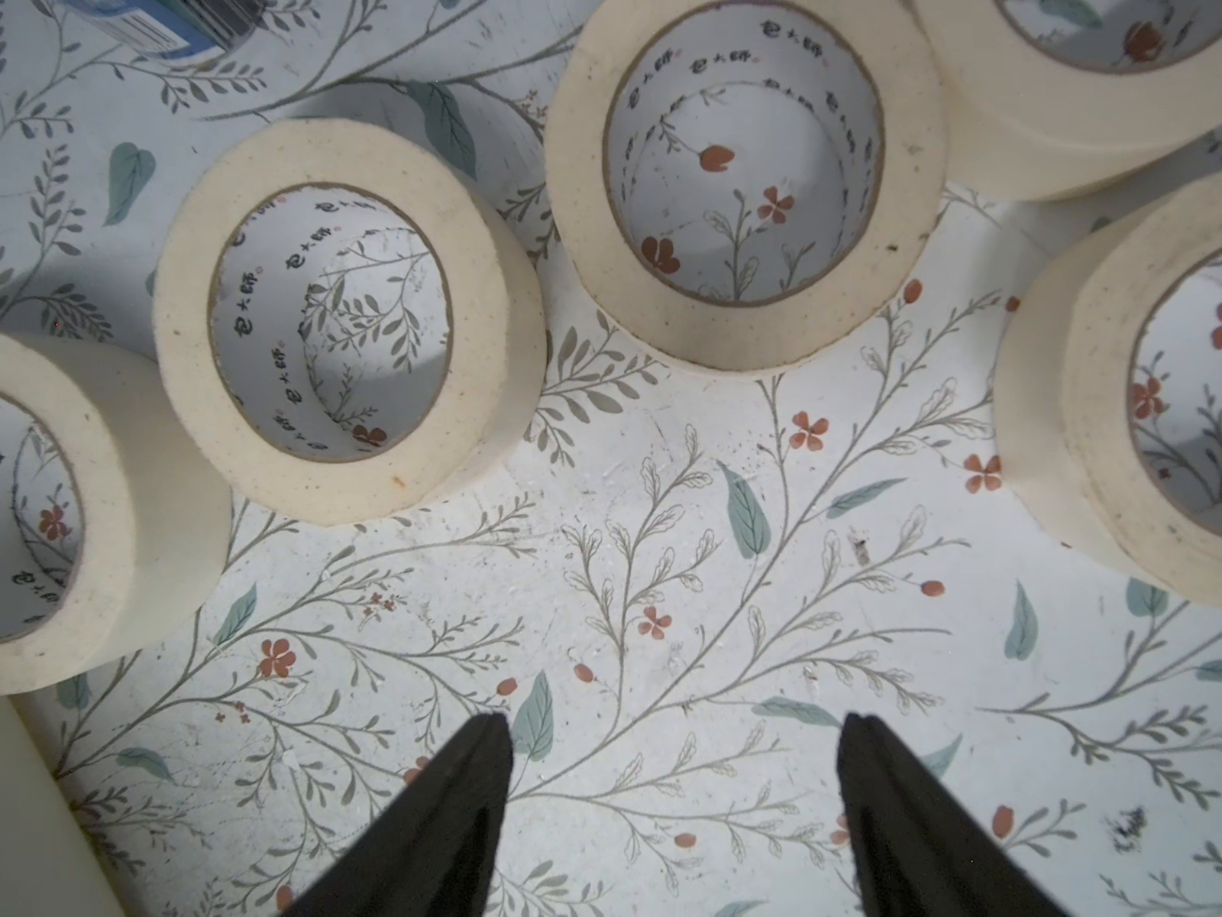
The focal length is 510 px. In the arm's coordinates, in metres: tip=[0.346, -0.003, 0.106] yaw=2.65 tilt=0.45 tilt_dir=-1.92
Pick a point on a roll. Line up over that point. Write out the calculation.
Roll: at (1214, 380)
Where the gripper would land: (701, 590)
Offset right in the picture ≈ 0.177 m
Offset up in the picture ≈ 0.073 m
Picture right, in the arm's axes = (cos(yaw), sin(yaw)) = (cos(2.65), sin(2.65)) = (-0.882, 0.472)
Picture up, in the arm's axes = (-sin(yaw), cos(yaw)) = (-0.472, -0.882)
Move = offset right × picture right + offset up × picture up = 0.177 × (-0.882, 0.472) + 0.073 × (-0.472, -0.882) = (-0.191, 0.019) m
Target = tip + move = (0.346, -0.003) + (-0.191, 0.019) = (0.155, 0.016) m
Distance to move = √((-0.191)² + 0.019²) = 0.192 m
Lined up before the move (within 0.02 m)? 0.192 ≥ 0.02, so no
